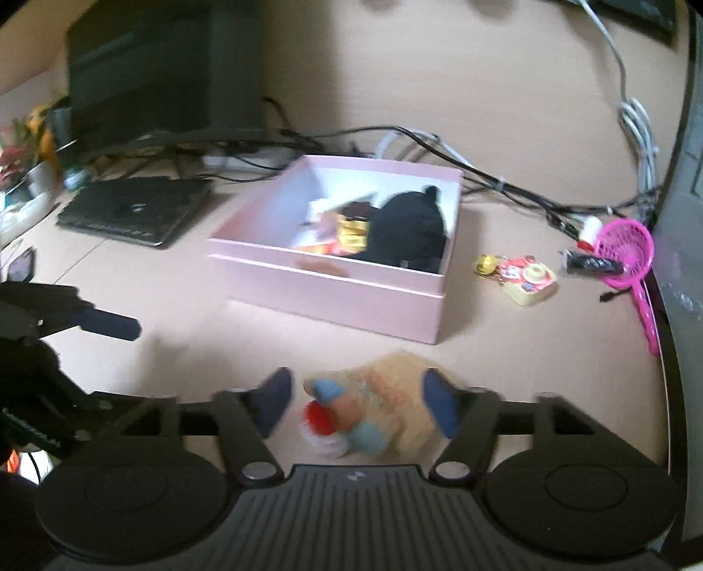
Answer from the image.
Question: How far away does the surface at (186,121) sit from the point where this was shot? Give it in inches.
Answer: 16.6 in

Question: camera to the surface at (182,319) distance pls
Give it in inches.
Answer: 11.2 in

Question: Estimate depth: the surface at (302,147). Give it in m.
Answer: 0.499 m

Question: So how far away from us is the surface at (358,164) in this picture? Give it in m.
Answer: 0.367 m

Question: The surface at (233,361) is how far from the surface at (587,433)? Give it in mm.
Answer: 246 mm

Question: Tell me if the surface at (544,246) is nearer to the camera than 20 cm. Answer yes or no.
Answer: no

